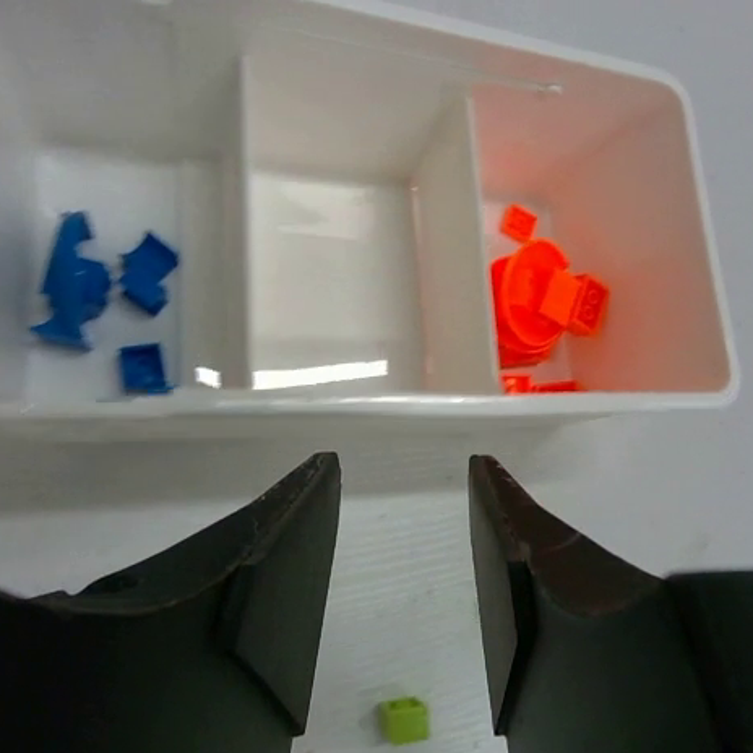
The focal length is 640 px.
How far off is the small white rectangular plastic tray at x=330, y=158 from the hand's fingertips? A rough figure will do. 19 cm.
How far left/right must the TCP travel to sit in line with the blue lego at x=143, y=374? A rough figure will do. 11 cm to the left.
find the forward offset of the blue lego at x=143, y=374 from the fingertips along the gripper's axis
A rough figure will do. 8 cm.
